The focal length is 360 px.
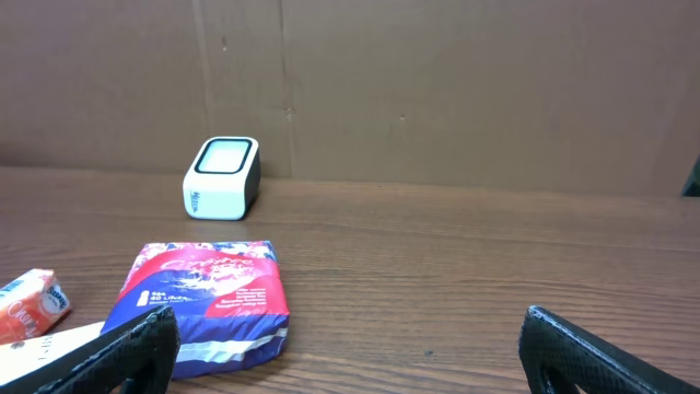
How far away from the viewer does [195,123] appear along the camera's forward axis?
0.639 m

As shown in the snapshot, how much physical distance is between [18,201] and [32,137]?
20.0cm

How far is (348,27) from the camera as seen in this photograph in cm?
54.6

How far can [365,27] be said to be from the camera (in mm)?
543

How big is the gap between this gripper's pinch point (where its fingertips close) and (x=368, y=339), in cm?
24.5

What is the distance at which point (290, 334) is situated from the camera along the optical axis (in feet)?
1.064

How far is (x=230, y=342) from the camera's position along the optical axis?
268 millimetres

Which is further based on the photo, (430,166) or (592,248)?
(430,166)

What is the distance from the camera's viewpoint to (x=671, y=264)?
422mm

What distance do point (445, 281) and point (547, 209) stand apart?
262 millimetres

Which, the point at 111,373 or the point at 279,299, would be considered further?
the point at 279,299

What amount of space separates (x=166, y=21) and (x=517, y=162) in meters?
0.627

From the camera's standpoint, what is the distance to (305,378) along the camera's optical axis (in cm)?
28.4

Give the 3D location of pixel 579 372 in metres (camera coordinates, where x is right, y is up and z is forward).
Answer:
(0.047, -0.036, 0.072)

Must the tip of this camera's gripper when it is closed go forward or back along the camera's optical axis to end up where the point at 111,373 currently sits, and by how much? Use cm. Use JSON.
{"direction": "back", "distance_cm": 2.5}

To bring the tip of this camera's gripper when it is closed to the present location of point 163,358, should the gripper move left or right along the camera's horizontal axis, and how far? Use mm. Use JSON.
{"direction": "left", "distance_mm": 46}

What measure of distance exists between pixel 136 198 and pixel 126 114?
18.0cm

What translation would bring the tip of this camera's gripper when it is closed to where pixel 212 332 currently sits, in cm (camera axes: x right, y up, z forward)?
(-9.9, -6.7, 16.8)

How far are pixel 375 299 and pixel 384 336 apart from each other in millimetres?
50

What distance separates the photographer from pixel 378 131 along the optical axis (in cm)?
60.6

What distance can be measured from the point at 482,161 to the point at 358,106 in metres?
0.232

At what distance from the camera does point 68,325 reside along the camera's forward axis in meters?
0.333

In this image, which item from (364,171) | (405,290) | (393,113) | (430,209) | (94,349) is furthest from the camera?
(364,171)

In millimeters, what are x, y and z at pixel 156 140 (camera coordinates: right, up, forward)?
(-357, 103, 663)

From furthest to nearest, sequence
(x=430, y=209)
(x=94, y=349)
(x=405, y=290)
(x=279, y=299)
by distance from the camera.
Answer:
(x=430, y=209) → (x=405, y=290) → (x=279, y=299) → (x=94, y=349)

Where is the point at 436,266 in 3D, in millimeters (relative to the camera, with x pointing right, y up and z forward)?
(106, -83, 418)
